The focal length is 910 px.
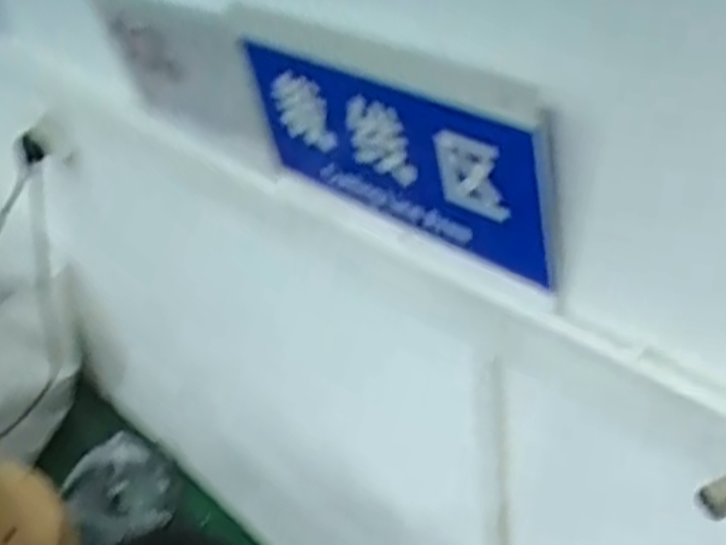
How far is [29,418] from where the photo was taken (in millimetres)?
1888

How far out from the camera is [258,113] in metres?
1.010

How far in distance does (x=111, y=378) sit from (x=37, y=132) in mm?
578

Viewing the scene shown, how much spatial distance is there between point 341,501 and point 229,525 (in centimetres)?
49.8

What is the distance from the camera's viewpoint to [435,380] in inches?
38.93

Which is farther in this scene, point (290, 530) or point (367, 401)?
point (290, 530)

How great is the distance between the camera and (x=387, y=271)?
3.097 feet

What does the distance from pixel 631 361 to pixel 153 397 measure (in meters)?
1.232

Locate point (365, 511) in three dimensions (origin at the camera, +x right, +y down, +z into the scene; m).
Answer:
(0.004, 0.342, 1.296)

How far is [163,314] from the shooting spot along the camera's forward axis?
61.09 inches

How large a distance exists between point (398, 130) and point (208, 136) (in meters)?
0.387

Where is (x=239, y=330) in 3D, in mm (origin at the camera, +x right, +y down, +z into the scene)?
(-183, 86, 1346)

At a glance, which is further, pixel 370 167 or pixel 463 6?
pixel 370 167

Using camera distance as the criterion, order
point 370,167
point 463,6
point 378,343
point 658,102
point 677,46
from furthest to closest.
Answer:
point 378,343, point 370,167, point 463,6, point 658,102, point 677,46

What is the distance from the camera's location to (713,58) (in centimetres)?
45.2

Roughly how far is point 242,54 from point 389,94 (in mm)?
240

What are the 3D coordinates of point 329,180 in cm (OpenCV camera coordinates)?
(-3.6, -9.8, 96.9)

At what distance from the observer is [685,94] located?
0.529 metres

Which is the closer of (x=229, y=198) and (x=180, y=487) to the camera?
(x=229, y=198)

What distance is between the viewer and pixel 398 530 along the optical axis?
1.243 metres

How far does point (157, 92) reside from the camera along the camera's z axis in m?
1.165

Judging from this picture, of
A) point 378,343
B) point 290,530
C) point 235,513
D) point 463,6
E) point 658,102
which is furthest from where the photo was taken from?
point 235,513

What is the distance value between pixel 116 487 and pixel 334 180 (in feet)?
4.434
